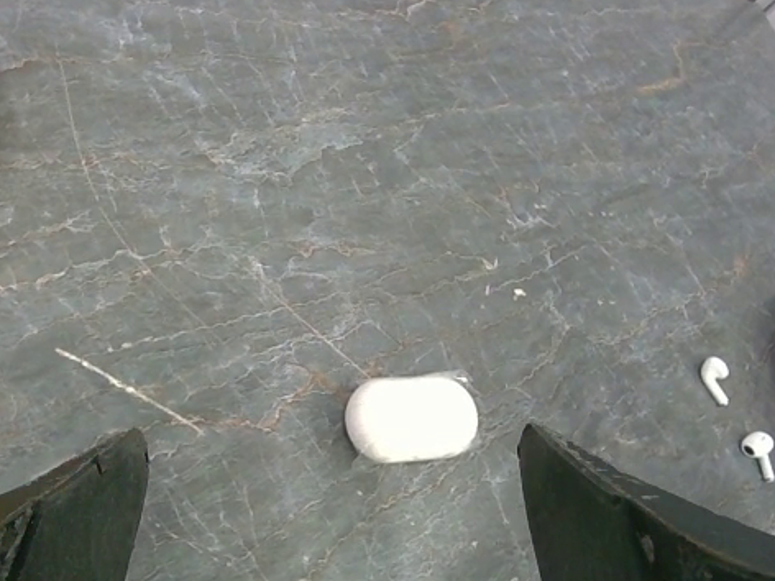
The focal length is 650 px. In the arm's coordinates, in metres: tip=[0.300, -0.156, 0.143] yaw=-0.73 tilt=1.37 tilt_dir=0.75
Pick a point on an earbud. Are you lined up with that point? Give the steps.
Earbud: pixel (756, 445)
Spot straight below the gripper: (214, 549)
Gap right in the picture: about 0.333 m
Gap up in the picture: about 0.084 m
Picture right, in the arm's axes = (cos(yaw), sin(yaw)) = (cos(-0.73), sin(-0.73)) = (0.745, -0.667)
Picture up, in the arm's axes = (-sin(yaw), cos(yaw)) = (0.667, 0.745)
Move = gap right * picture right + gap up * picture up = 0.333 * (0.745, -0.667) + 0.084 * (0.667, 0.745) = (0.304, -0.160) m
Goal = tip + move = (0.300, -0.156) + (0.304, -0.160) = (0.604, -0.316) m
Distance to move = sqrt(0.304^2 + (-0.160)^2) = 0.344 m
Lined up (within 0.02 m)? 0.344 >= 0.02, so no
